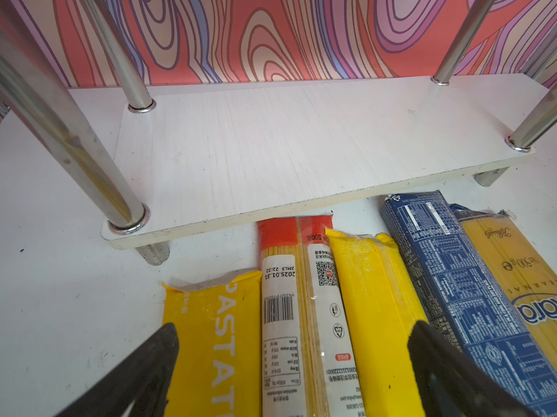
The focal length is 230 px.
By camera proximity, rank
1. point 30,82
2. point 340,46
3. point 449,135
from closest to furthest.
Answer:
1. point 30,82
2. point 449,135
3. point 340,46

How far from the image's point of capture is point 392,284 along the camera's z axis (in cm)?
22.0

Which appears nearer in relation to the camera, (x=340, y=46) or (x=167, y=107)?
(x=167, y=107)

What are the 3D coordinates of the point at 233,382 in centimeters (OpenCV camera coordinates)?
(-3.2, 11.8, 17.5)

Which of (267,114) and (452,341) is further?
(267,114)

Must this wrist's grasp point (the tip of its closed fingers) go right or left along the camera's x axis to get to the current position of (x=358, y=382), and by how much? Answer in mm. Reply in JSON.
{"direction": "right", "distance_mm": 57}

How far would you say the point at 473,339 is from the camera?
188 millimetres

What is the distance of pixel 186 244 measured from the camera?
26.7cm

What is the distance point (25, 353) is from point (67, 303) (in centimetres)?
3.9

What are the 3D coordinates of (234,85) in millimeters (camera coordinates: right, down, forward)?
(-90, -242, 491)

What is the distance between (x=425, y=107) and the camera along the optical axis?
0.331 metres

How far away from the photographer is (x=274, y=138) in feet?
0.898

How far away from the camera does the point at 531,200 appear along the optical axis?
0.326 m

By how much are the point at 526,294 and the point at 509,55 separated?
2.241 ft

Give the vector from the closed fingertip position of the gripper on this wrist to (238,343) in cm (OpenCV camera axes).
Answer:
(-3.5, 5.0, 9.3)

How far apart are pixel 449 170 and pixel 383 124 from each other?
0.097 meters

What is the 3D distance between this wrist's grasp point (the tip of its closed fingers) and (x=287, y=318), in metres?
0.109

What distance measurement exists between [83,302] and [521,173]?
23.95 inches

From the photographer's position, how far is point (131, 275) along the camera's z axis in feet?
0.804

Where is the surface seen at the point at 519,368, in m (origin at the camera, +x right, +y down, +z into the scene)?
(0.190, 0.118, 0.175)

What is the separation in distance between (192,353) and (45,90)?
17.7 centimetres

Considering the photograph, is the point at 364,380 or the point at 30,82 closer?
the point at 30,82

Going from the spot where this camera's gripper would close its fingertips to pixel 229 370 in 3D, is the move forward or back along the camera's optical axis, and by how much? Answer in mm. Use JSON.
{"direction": "forward", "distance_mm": 83}

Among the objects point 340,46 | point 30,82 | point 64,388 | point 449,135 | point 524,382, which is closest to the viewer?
point 30,82

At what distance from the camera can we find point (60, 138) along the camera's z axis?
134 millimetres

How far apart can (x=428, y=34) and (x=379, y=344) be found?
62.4cm

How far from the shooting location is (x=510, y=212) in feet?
0.927
